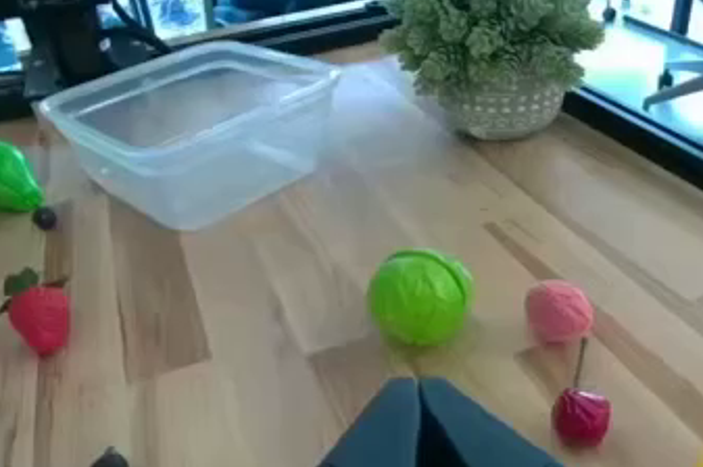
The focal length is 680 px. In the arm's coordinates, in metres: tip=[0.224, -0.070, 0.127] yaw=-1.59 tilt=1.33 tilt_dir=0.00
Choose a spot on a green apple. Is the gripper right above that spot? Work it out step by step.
Green apple: at (420, 299)
Spot straight below the gripper: below the image
Gap right in the image ≈ 0.009 m
Gap up in the image ≈ 0.179 m
Image right, in the arm's axes = (cos(yaw), sin(yaw)) = (cos(-1.59), sin(-1.59)) = (-0.019, -1.000)
Image up, in the arm's axes = (-sin(yaw), cos(yaw)) = (1.000, -0.019)
Move = gap right · image right + gap up · image up = 0.009 · (-0.019, -1.000) + 0.179 · (1.000, -0.019) = (0.179, -0.012) m
New position = tip + move = (0.224, -0.070) + (0.179, -0.012) = (0.403, -0.082) m
Distance to move = √(0.179² + (-0.012)²) = 0.179 m
Lined up (within 0.02 m)? 0.179 ≥ 0.02, so no
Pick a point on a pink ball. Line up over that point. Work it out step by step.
Pink ball: at (558, 309)
Spot straight below the gripper: below the image
Gap right in the image ≈ 0.073 m
Gap up in the image ≈ 0.177 m
Image right, in the arm's axes = (cos(yaw), sin(yaw)) = (cos(-1.59), sin(-1.59)) = (-0.019, -1.000)
Image up, in the arm's axes = (-sin(yaw), cos(yaw)) = (1.000, -0.019)
Move = gap right · image right + gap up · image up = 0.073 · (-0.019, -1.000) + 0.177 · (1.000, -0.019) = (0.176, -0.076) m
New position = tip + move = (0.224, -0.070) + (0.176, -0.076) = (0.400, -0.146) m
Distance to move = √(0.176² + (-0.076)²) = 0.192 m
Lined up before moving (within 0.02 m)? 0.192 ≥ 0.02, so no
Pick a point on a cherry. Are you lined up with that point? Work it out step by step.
Cherry: at (583, 415)
Spot straight below the gripper: below the image
Gap right in the image ≈ 0.068 m
Gap up in the image ≈ 0.116 m
Image right, in the arm's axes = (cos(yaw), sin(yaw)) = (cos(-1.59), sin(-1.59)) = (-0.019, -1.000)
Image up, in the arm's axes = (-sin(yaw), cos(yaw)) = (1.000, -0.019)
Move = gap right · image right + gap up · image up = 0.068 · (-0.019, -1.000) + 0.116 · (1.000, -0.019) = (0.115, -0.070) m
New position = tip + move = (0.224, -0.070) + (0.115, -0.070) = (0.339, -0.140) m
Distance to move = √(0.115² + (-0.070)²) = 0.135 m
Lined up (within 0.02 m)? 0.135 ≥ 0.02, so no
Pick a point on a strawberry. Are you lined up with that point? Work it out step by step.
Strawberry: at (40, 317)
Spot straight below the gripper: below the image
Gap right in the image ≈ -0.189 m
Gap up in the image ≈ 0.203 m
Image right, in the arm's axes = (cos(yaw), sin(yaw)) = (cos(-1.59), sin(-1.59)) = (-0.019, -1.000)
Image up, in the arm's axes = (-sin(yaw), cos(yaw)) = (1.000, -0.019)
Move = gap right · image right + gap up · image up = -0.189 · (-0.019, -1.000) + 0.203 · (1.000, -0.019) = (0.207, 0.185) m
New position = tip + move = (0.224, -0.070) + (0.207, 0.185) = (0.431, 0.115) m
Distance to move = √(0.207² + 0.185²) = 0.278 m
Lined up (within 0.02 m)? 0.278 ≥ 0.02, so no
